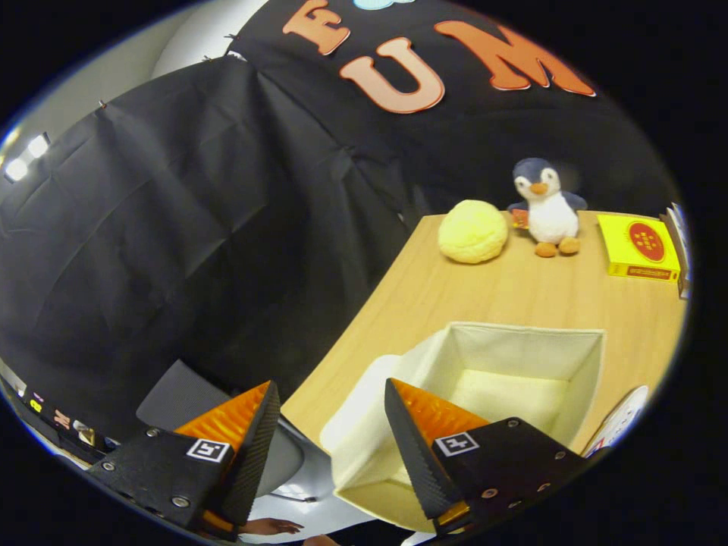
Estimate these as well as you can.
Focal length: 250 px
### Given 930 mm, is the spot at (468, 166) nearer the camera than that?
yes

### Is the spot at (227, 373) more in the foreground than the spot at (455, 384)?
no

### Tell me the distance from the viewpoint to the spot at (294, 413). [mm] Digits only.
476

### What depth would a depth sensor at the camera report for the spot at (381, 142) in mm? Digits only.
836

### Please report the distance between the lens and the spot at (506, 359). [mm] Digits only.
273

